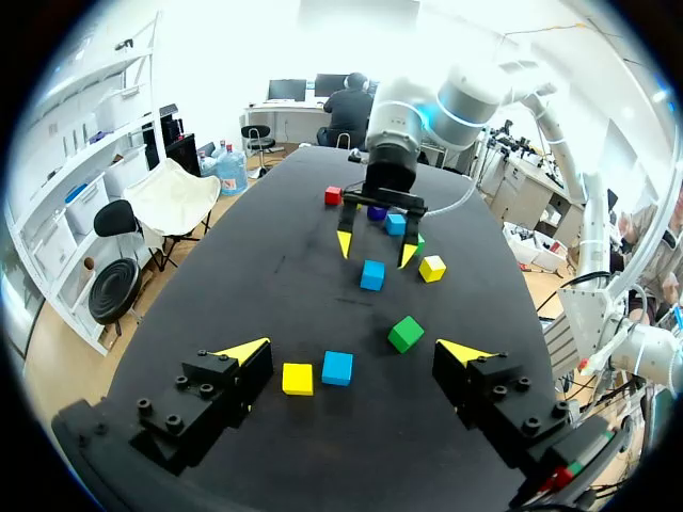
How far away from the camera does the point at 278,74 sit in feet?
7.516

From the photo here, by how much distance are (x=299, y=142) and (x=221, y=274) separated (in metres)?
3.350

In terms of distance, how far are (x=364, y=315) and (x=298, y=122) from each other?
11.211ft

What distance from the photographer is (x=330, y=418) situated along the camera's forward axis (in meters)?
0.200

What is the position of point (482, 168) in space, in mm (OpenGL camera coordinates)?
(1553, 1102, -2176)

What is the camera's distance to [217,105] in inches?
68.20

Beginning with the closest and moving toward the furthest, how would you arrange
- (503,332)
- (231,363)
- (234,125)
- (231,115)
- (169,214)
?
(231,363) < (503,332) < (169,214) < (231,115) < (234,125)

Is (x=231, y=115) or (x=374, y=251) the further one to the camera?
(x=231, y=115)

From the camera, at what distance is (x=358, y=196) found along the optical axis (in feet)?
1.071

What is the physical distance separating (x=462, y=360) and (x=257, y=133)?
2334mm

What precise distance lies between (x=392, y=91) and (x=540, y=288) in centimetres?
205.1

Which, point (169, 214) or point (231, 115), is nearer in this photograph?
point (169, 214)

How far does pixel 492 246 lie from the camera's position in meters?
0.461

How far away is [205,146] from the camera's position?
1756 mm

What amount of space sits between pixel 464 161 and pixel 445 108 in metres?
2.961

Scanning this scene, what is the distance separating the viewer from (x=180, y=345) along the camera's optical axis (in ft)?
0.729

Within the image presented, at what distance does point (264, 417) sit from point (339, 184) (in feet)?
1.784

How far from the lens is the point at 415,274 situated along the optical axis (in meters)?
0.371

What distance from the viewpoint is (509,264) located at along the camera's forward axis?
0.425m

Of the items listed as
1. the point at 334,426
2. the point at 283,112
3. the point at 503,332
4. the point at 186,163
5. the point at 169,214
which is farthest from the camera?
the point at 283,112

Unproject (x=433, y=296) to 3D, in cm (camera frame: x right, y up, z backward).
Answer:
(13.1, -5.7, -34.2)

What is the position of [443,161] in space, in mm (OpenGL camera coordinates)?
(1213, 1317, -2602)

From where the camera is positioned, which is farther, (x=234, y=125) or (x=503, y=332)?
(x=234, y=125)
